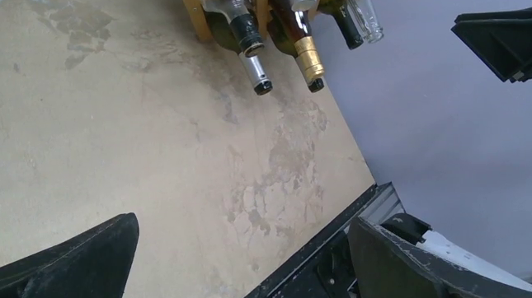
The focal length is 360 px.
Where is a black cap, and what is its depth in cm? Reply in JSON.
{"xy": [264, 86], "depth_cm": 53.8}
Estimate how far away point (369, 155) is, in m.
0.89
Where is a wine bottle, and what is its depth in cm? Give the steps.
Position in the image: (293, 20)
Endpoints: (284, 33), (309, 24)
Apparent size = √((309 − 284)² + (33 − 24)²) = 27 px
True size ≈ 4.1 cm
Distance = focal length × true size / apparent size = 360 × 4.1 / 27 = 54.7 cm
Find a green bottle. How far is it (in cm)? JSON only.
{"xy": [331, 4], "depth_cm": 66.0}
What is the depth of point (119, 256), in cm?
12.6
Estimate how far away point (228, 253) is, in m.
0.50
